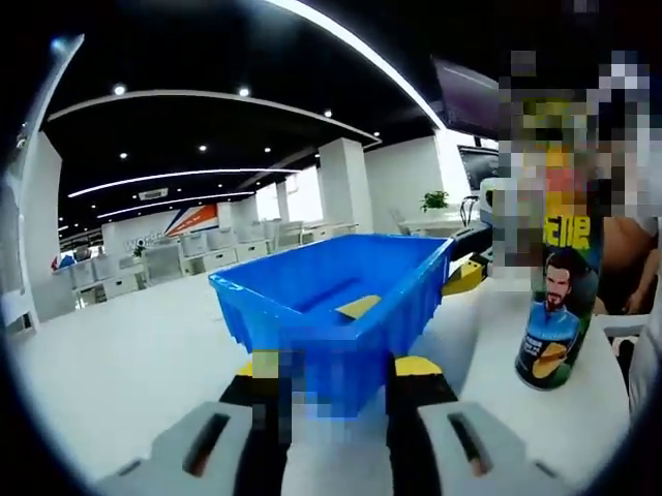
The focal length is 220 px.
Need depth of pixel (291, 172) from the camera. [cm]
Looks like 578.8 cm.
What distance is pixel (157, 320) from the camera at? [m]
Its depth is about 0.329 m.
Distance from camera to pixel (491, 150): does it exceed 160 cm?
no
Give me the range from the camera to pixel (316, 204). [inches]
Somewhere near 220.2 in.
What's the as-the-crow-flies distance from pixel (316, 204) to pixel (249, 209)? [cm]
Estimated: 239.8 cm.
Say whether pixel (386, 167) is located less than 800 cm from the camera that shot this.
yes
